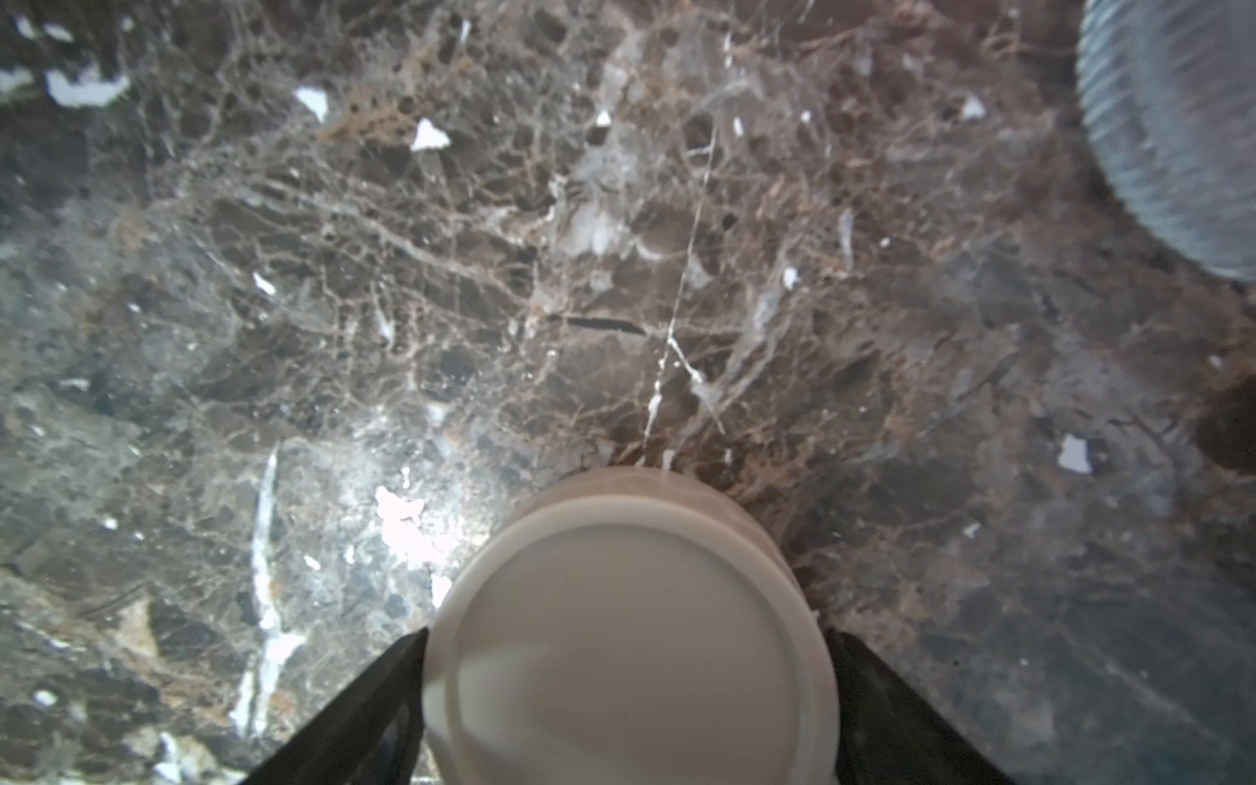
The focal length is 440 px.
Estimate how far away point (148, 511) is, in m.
0.11
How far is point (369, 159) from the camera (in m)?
0.10
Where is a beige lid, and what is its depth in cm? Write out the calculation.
Location: (630, 655)
Endpoints: (432, 628), (817, 628)
Apparent span = 817 - 432 = 385 px
True span ≈ 6.9 cm
Depth = focal length · true span / apparent span = 440 · 6.9 / 385 = 7.9 cm
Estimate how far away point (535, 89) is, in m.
0.09
